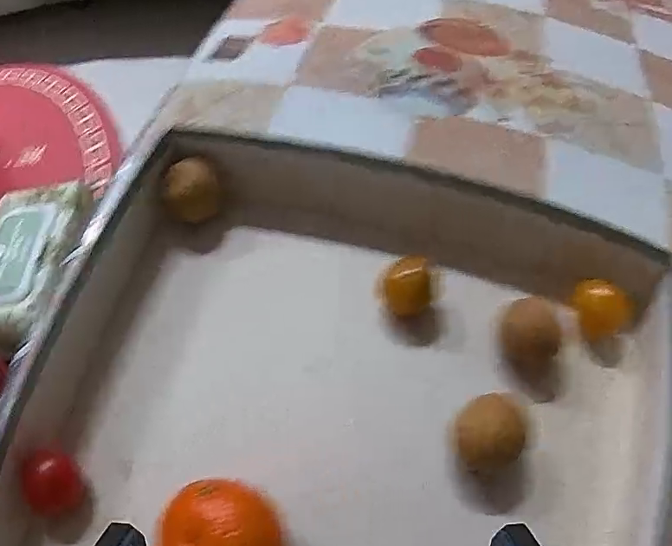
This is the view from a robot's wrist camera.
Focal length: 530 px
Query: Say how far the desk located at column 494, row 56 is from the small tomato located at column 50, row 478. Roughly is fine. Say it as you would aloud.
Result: thirty centimetres
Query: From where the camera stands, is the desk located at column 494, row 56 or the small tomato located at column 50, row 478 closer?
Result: the small tomato
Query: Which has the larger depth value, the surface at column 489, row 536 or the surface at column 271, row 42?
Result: the surface at column 271, row 42
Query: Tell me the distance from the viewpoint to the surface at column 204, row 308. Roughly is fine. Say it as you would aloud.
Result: twenty centimetres
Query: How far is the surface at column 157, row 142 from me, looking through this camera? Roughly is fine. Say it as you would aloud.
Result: twenty centimetres
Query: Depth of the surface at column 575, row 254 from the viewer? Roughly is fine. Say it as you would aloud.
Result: nineteen centimetres
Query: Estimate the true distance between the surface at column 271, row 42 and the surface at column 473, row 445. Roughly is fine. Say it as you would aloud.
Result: twenty-five centimetres
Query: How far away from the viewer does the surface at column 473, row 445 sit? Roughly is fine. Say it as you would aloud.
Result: fifteen centimetres
